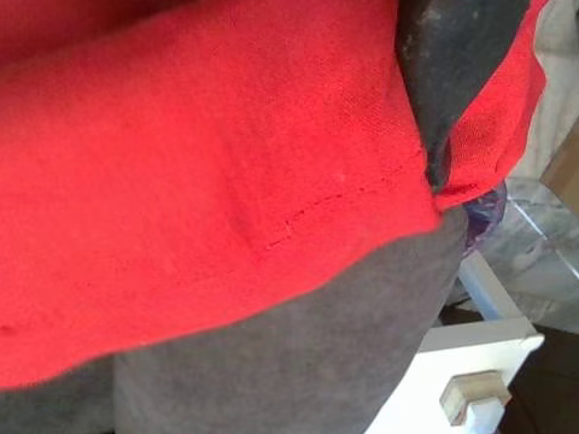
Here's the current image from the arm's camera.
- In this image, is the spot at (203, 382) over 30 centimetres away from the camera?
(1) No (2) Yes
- (2)
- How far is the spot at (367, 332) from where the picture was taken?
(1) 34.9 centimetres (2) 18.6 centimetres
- (1)
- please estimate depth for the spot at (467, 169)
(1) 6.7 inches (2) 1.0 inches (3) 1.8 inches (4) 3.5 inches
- (4)
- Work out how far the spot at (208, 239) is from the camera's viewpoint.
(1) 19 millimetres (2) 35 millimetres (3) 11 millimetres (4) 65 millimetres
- (4)
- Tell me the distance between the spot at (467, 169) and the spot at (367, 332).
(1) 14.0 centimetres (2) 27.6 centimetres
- (2)
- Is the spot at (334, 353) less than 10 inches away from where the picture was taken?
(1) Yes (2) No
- (2)
